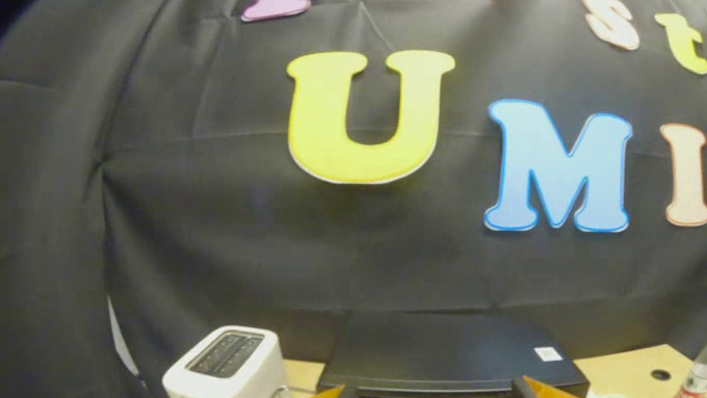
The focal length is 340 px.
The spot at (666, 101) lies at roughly 21.1in from the camera.
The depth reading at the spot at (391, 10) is 25.7in.
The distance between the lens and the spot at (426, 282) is 25.2in.
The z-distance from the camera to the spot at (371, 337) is 18.3in.
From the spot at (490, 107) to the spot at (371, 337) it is 21.4in.
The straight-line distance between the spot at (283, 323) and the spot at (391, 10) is 33.0in.
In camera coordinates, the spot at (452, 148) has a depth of 24.8in.
